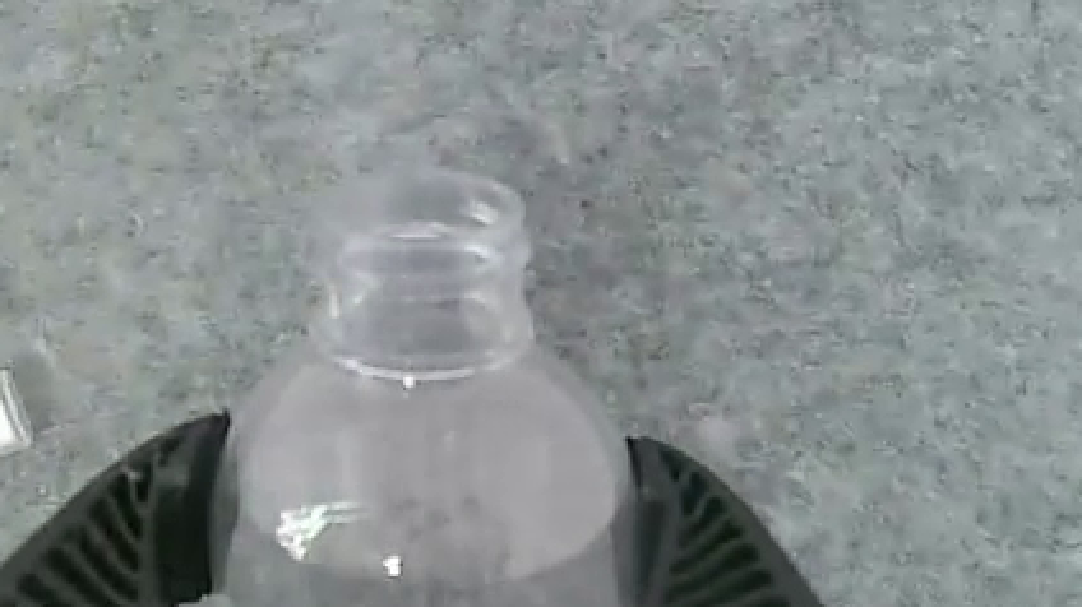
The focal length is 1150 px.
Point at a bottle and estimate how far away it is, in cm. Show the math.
Position in the image: (424, 501)
Edges: (213, 530), (631, 530)
Span in pixels = 631 - 213 = 418 px
Actual span ≈ 4.5 cm
Depth = focal length × actual span / span in pixels = 1150 × 4.5 / 418 = 12.4 cm
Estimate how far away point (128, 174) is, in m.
0.280
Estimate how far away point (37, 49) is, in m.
0.292
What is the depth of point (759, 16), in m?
0.298
